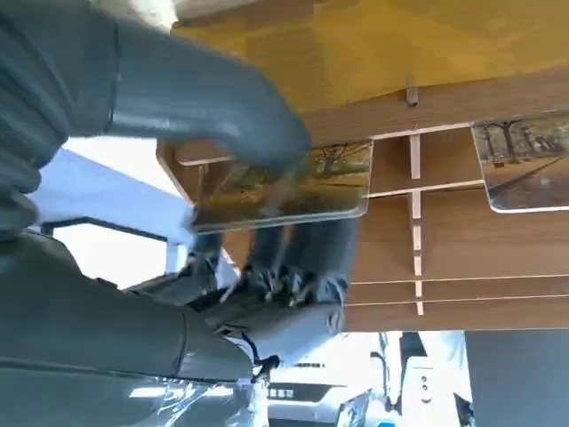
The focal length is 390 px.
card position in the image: (x=284, y=189)
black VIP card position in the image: no black VIP card visible
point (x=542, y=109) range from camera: 12 cm
